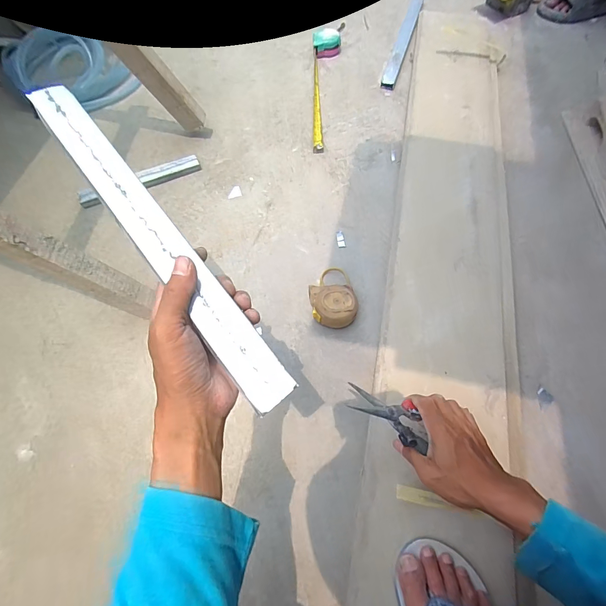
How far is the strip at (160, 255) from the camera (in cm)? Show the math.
Edge pixels: (45, 88), (280, 403)
Actual size ≈ 33.0 cm
Size in pixels = √((280 - 45)² + (403 - 88)²) = 393 px
Focal length ≈ 340 px
Depth = focal length · actual size / size in pixels = 340 · 33.0 / 393 = 28.5 cm
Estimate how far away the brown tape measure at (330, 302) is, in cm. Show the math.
Edge pixels: (333, 267), (333, 329)
Actual size ≈ 10.7 cm
Size in pixels = 329 - 267 = 62 px
Depth = focal length · actual size / size in pixels = 340 · 10.7 / 62 = 58.7 cm
